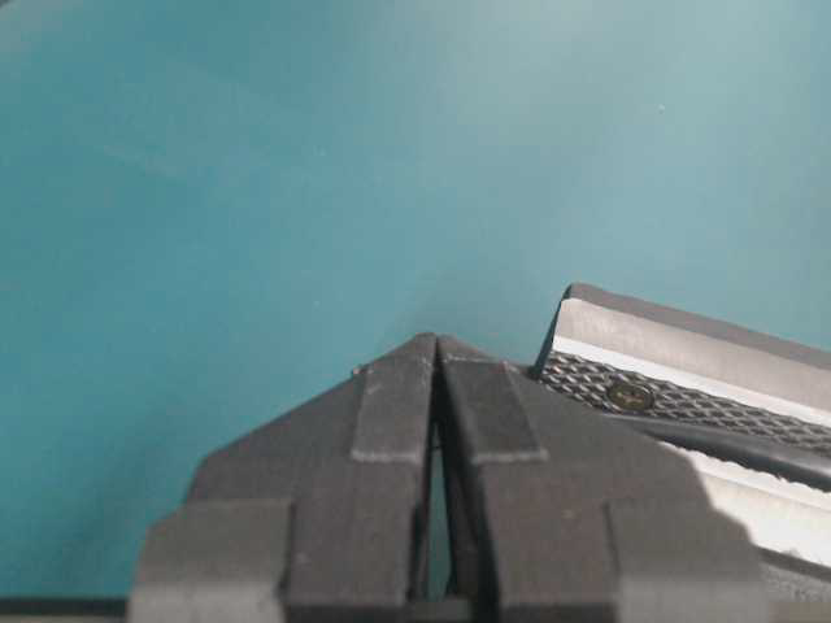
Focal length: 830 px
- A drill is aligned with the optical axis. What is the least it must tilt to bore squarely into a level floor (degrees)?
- 36°
